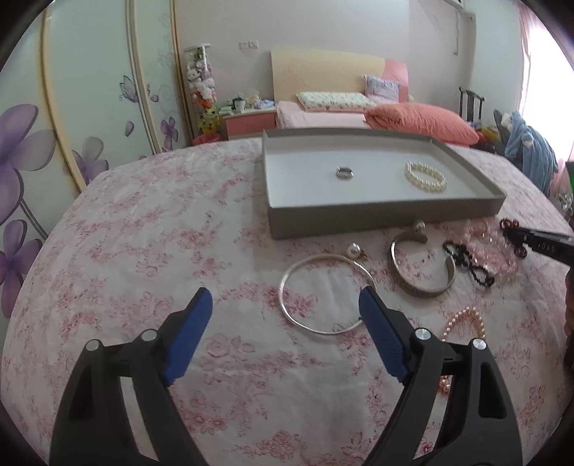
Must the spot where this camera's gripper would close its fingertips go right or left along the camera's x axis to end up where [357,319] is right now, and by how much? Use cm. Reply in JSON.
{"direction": "right", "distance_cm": 4.9}

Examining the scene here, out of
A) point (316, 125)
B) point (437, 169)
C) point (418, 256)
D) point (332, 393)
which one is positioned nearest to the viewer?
point (332, 393)

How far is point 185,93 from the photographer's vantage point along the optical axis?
166.7 centimetres

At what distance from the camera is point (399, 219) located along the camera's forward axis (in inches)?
7.59

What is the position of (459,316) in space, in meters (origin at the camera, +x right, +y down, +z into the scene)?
(0.138, 0.066, 0.126)

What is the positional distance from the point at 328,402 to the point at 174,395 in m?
0.096

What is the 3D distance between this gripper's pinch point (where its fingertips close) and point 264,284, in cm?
3.7

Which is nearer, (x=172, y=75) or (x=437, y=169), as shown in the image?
(x=437, y=169)

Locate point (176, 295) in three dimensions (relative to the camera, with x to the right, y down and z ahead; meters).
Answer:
(-0.087, 0.049, 0.155)

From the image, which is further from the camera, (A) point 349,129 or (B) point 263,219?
(A) point 349,129

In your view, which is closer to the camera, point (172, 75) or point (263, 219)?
point (263, 219)

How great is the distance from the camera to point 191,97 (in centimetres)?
166.8

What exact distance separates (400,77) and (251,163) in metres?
2.509

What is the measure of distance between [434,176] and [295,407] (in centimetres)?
34.1

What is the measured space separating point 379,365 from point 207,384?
10.9 cm

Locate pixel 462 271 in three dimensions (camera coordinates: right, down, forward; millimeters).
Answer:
(166, 36, 157)

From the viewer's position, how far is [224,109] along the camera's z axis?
174.8cm

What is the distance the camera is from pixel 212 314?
14.5cm

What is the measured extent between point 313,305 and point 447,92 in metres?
3.338

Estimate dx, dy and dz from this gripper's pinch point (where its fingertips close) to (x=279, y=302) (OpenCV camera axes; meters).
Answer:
(-0.005, 0.014, 0.021)

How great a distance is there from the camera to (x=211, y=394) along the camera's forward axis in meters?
0.103

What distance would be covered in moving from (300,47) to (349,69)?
541 millimetres

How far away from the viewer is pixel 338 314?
0.467 ft

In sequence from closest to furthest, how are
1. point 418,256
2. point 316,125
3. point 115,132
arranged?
point 418,256
point 115,132
point 316,125

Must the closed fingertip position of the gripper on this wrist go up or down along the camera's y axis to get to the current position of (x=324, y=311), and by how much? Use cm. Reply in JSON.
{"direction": "down", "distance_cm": 1.9}

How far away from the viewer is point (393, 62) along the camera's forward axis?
1634 millimetres

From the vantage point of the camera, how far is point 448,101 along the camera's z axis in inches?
77.07
